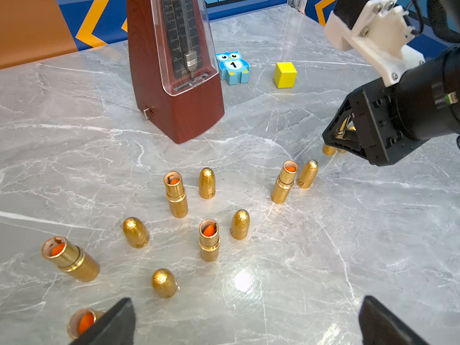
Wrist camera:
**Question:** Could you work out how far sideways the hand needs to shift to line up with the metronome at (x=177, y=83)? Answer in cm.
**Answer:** Left 8.3 centimeters

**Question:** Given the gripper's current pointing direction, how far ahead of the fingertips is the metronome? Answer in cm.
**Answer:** 22.5 centimeters

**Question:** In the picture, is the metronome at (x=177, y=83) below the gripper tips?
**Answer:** No

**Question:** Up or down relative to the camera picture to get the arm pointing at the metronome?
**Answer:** Up

